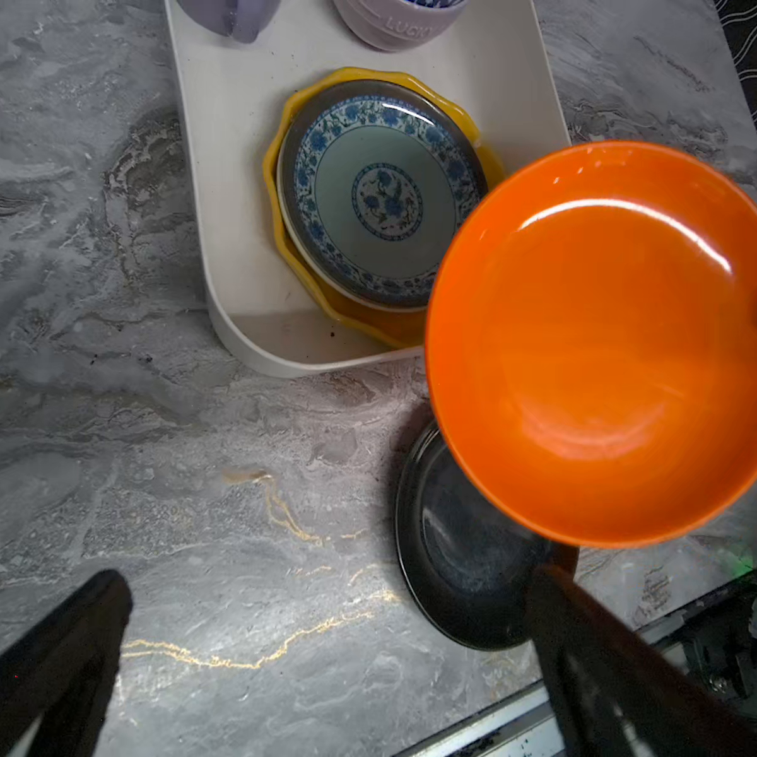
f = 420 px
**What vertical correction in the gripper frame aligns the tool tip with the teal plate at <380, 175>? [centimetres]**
Up by 6.1 cm.

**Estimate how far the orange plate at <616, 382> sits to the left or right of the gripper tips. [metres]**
Right by 0.130 m.

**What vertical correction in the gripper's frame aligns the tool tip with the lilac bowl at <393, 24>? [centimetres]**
Up by 14.9 cm.

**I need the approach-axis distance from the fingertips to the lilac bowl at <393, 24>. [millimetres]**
~301 mm.

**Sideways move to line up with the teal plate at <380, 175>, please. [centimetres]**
Right by 4.0 cm.

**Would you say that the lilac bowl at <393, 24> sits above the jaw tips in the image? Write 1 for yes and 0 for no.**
1.

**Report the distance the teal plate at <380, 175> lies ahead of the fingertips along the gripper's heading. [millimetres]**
~266 mm.

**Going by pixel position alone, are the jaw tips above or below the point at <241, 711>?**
Above.

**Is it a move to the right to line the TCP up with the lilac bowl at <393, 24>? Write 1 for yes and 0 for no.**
1

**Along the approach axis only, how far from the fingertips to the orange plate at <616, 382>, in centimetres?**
~10.2 cm.

